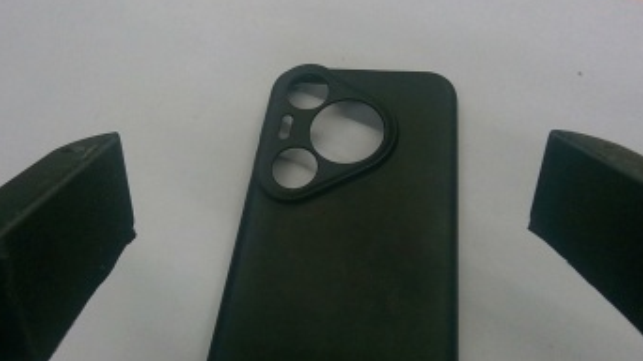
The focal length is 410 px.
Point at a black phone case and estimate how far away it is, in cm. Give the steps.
Pixel: (350, 239)
Opposite edges: (241, 221), (455, 221)
Span in the image = 455 - 241 = 214 px
Actual span ≈ 7.6 cm
Distance from the camera = focal length · actual span / span in the image = 410 · 7.6 / 214 = 14.6 cm
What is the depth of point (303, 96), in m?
0.18
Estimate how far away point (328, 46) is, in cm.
20.0
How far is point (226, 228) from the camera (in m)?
0.16
